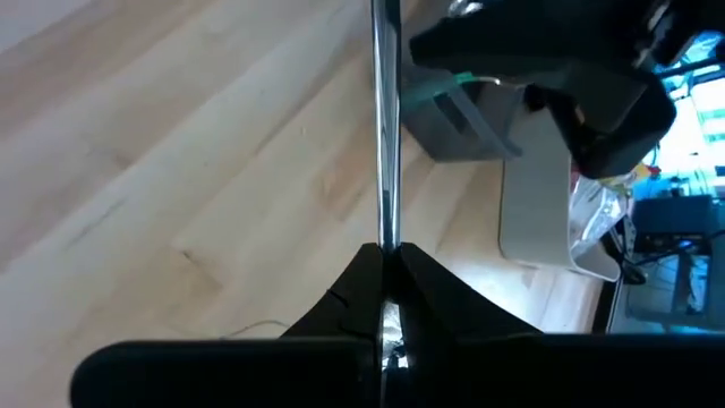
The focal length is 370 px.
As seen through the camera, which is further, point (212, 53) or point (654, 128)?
point (212, 53)

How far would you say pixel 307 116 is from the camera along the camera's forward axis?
0.284 m

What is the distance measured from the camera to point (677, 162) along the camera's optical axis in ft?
11.718

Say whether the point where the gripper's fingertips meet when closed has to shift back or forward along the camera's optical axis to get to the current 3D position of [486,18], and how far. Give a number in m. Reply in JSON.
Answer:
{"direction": "forward", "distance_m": 0.021}

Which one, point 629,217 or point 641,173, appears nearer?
point 641,173

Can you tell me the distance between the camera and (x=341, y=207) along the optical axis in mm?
297

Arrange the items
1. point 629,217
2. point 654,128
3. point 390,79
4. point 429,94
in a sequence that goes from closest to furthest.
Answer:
point 390,79, point 654,128, point 429,94, point 629,217

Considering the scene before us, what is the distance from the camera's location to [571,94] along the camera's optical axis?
133 millimetres

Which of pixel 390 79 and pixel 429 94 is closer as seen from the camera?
pixel 390 79

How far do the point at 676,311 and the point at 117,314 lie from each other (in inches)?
145.31

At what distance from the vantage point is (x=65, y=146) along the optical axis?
0.192 meters

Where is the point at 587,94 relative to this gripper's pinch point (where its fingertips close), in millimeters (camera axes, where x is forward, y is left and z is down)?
(20, -70, -56)

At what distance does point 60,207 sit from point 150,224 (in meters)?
0.042

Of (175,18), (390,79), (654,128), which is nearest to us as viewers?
(390,79)

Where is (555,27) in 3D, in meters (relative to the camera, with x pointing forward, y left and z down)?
(0.127, -0.068, -0.061)

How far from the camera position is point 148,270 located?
0.693 feet

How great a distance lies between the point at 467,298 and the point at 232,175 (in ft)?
0.676

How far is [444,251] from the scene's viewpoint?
0.369 meters

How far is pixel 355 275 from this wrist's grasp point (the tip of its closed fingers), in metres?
0.027

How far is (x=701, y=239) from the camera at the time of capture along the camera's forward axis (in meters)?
2.748

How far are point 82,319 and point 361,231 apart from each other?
19.2cm

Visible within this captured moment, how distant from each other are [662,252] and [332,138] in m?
3.719

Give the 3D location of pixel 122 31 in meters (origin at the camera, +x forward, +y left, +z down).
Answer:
(0.212, 0.138, -0.099)

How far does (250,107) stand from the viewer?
0.257 metres

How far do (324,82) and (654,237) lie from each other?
358.5 cm

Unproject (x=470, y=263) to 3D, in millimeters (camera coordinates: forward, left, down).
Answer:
(393, -118, 66)

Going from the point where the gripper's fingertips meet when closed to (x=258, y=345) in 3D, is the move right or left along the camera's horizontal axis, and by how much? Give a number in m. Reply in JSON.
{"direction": "left", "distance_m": 0.020}
